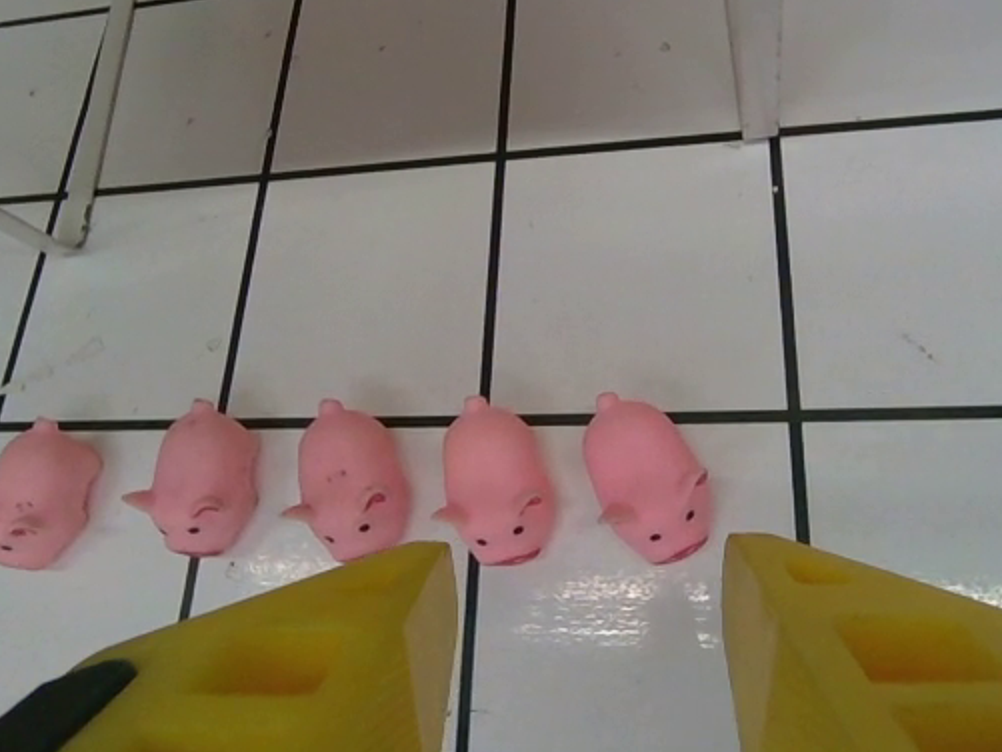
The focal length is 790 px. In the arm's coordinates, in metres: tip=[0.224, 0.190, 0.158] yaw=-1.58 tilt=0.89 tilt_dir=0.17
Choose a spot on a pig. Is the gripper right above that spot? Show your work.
Pig: at (31, 513)
Spot straight below the gripper: (700, 608)
Gap right in the image ~ -0.216 m
Gap up in the image ~ 0.032 m
Image right, in the arm's axes = (cos(yaw), sin(yaw)) = (cos(-1.58), sin(-1.58)) = (-0.009, -1.000)
Image up, in the arm's axes = (-sin(yaw), cos(yaw)) = (1.000, -0.009)
Move = gap right * image right + gap up * image up = -0.216 * (-0.009, -1.000) + 0.032 * (1.000, -0.009) = (0.034, 0.216) m
Target = tip + move = (0.224, 0.190) + (0.034, 0.216) = (0.258, 0.406) m
Length of the move = sqrt(0.034**2 + 0.216**2) = 0.219 m
Lined up (within 0.02 m)? 0.219 >= 0.02, so no
